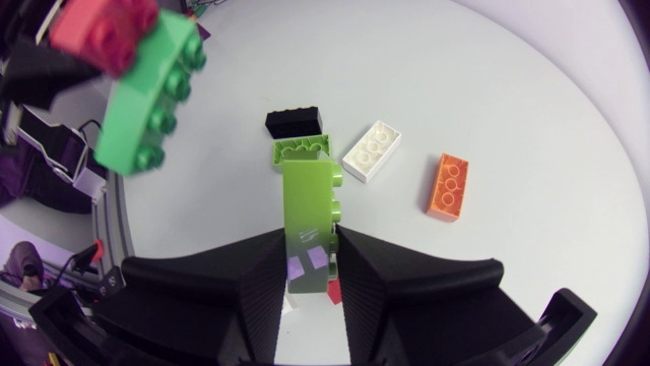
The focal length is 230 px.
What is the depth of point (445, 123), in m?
0.251
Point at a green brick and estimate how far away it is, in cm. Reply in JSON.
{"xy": [152, 97], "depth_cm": 6.1}
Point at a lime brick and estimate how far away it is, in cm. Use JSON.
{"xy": [308, 198], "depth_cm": 10.5}
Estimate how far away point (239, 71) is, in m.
0.383
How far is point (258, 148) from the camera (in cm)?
29.0
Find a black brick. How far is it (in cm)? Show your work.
Location: (296, 121)
Opposite edges: (265, 126), (320, 120)
Size in the image = sqrt((320 - 265)^2 + (126 - 120)^2) = 55 px
Physical size: about 6.5 cm
Distance from the camera = focal length * physical size / size in the image = 230 * 6.5 / 55 = 27.2 cm
